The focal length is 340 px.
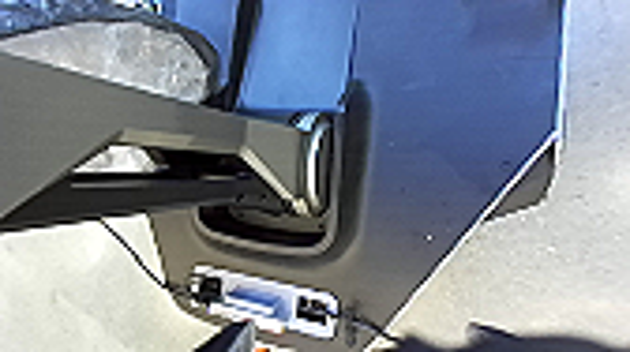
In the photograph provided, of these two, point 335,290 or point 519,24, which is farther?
point 335,290

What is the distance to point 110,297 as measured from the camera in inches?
41.96

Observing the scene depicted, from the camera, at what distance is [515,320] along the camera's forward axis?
0.61 metres

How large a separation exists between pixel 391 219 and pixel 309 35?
27.7 cm

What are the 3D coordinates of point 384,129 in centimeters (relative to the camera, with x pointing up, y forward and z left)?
(5.4, 39.0, -8.1)

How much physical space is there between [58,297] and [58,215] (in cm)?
129.3

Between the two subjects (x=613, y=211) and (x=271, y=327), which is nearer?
(x=271, y=327)

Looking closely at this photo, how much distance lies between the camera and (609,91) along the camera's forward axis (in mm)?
553

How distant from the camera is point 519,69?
0.35 meters

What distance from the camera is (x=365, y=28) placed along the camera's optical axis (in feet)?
1.37

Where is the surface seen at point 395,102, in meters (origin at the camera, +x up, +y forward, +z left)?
(0.084, 0.388, -0.094)

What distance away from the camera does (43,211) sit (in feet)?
0.51

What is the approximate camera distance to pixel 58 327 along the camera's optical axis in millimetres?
1157

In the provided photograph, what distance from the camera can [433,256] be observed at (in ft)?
1.23

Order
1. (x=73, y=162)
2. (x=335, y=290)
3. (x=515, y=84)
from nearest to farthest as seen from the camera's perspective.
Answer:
1. (x=73, y=162)
2. (x=515, y=84)
3. (x=335, y=290)

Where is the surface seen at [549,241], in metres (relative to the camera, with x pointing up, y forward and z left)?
(-0.115, 0.592, -0.414)

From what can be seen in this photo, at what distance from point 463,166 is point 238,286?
0.35m

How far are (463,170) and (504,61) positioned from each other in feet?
0.40

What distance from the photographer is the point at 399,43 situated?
0.40 meters

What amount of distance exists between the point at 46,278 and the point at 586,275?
1.51m

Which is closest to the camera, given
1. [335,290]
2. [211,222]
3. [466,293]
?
[335,290]

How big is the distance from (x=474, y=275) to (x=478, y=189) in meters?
0.35

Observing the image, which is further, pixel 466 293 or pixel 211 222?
pixel 466 293
